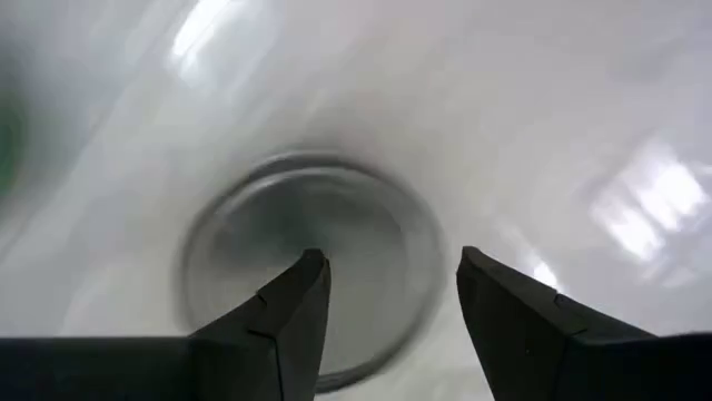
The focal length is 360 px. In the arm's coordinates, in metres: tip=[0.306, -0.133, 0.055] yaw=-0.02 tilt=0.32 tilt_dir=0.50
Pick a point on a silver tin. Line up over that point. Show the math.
Silver tin: at (362, 258)
Where the gripper would land: (362, 238)
Error right in the image ≈ -0.001 m
Error up in the image ≈ -0.009 m
Image right, in the arm's axes = (cos(yaw), sin(yaw)) = (cos(-0.02), sin(-0.02)) = (1.000, -0.020)
Image up, in the arm's axes = (-sin(yaw), cos(yaw)) = (0.020, 1.000)
Move = error right × image right + error up × image up = -0.001 × (1.000, -0.020) + (-0.009) × (0.020, 1.000) = (-0.001, -0.009) m
Goal = tip + move = (0.306, -0.133) + (-0.001, -0.009) = (0.305, -0.142) m
Length of the move = √((-0.001)² + (-0.009)²) = 0.009 m
Lined up already (within 0.02 m)? 0.009 < 0.02, so yes
